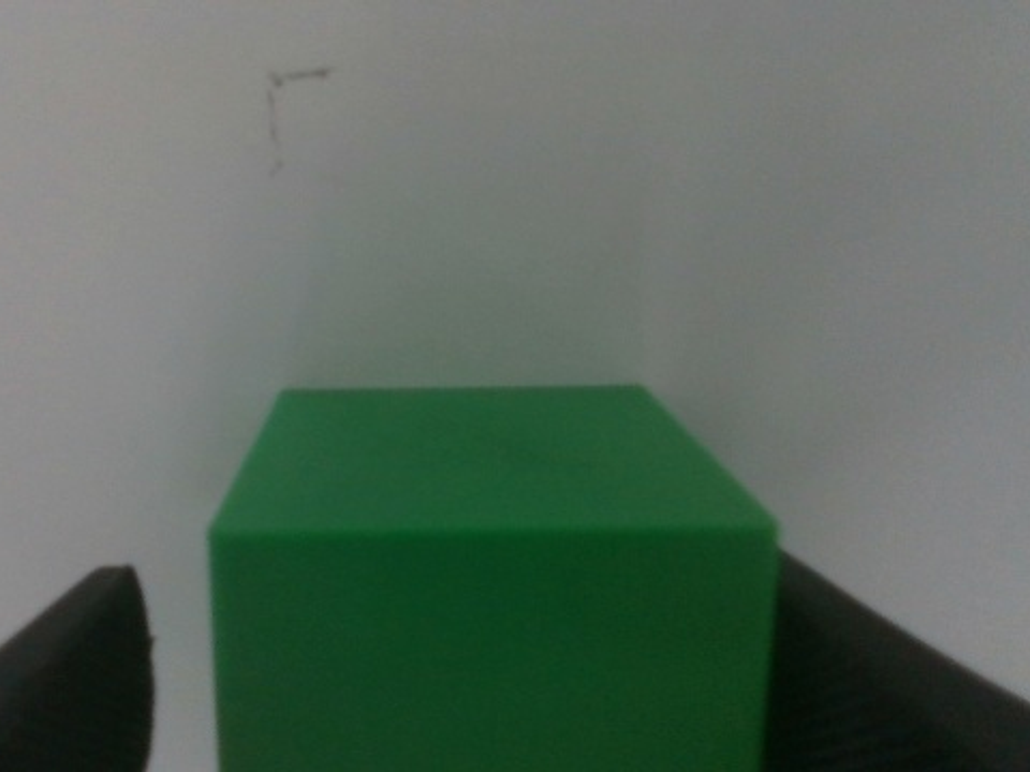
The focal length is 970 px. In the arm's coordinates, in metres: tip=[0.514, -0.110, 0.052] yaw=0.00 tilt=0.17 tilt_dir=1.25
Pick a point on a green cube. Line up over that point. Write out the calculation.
Green cube: at (490, 569)
Spot straight below the gripper: (443, 638)
Error right in the picture: about 0.004 m
Error up in the picture: about 0.017 m
Picture right, in the arm's axes = (cos(yaw), sin(yaw)) = (cos(0.00), sin(0.00)) = (1.000, 0.000)
Picture up, in the arm's axes = (-sin(yaw), cos(yaw)) = (0.000, 1.000)
Move = error right * picture right + error up * picture up = 0.004 * (1.000, 0.000) + 0.017 * (0.000, 1.000) = (0.004, 0.017) m
Goal = tip + move = (0.514, -0.110) + (0.004, 0.017) = (0.518, -0.093) m
Distance to move = sqrt(0.004^2 + 0.017^2) = 0.017 m
Lined up before moving (within 0.02 m)? 0.017 < 0.02, so yes
